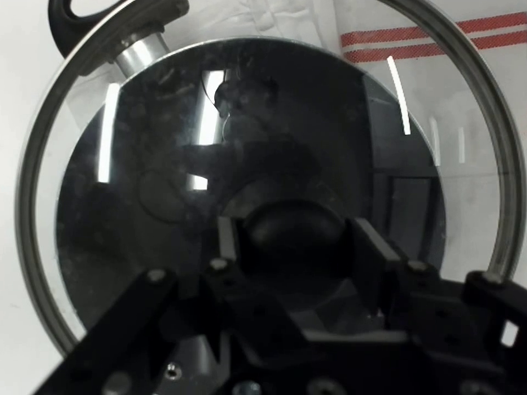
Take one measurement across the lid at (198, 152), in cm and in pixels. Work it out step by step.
Real size ≈ 24.2 cm
Opposite edges: (19, 183), (504, 100)
Size in the image = √((504 − 19)² + (183 − 100)²) = 492 px
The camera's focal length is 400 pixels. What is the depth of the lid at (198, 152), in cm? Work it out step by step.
Distance from the camera = focal length × real size ÷ size in the image = 400 × 24.2 ÷ 492 = 19.7 cm
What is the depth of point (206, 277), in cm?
12.1
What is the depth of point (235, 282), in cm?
11.7
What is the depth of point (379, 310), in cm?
13.8
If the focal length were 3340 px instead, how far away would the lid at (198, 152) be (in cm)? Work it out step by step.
Distance from the camera = focal length × real size ÷ size in the image = 3340 × 24.2 ÷ 492 = 164.3 cm
